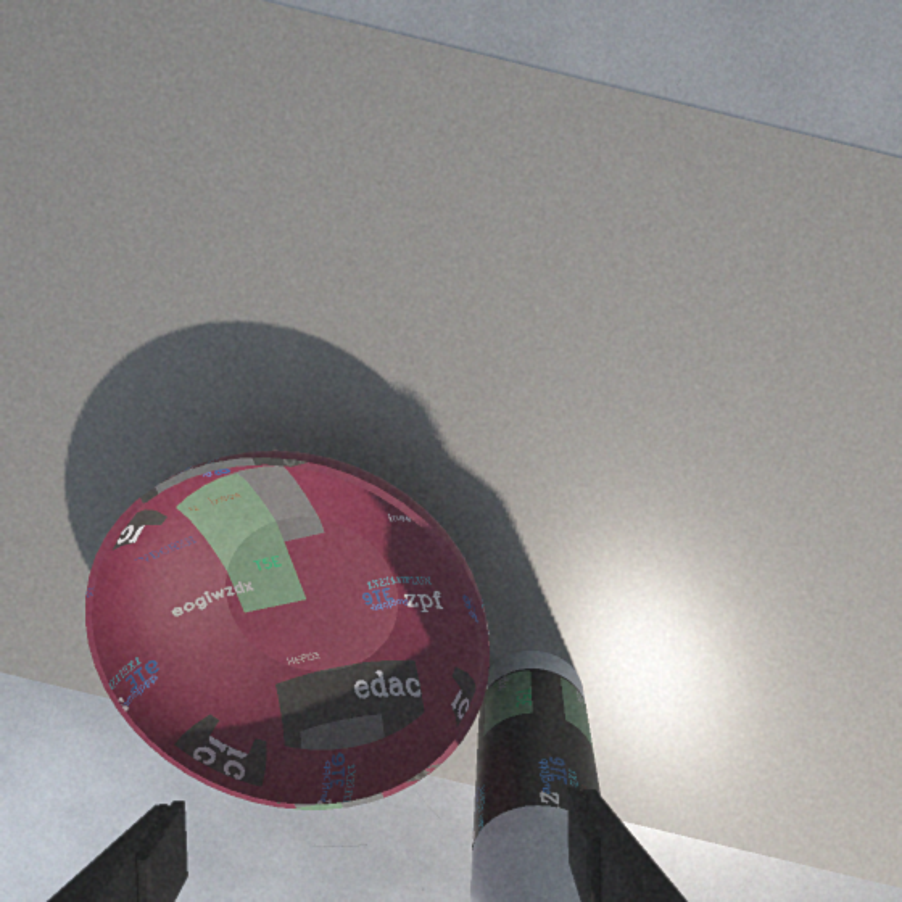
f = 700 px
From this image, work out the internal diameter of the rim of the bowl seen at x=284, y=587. 0.177 m
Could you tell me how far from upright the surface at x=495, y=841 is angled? 0°
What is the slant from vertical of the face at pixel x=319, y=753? 42°
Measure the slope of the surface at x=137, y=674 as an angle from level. 67°
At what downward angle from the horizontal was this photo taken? 70°
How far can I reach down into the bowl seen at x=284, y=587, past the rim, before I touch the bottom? 0.046 m
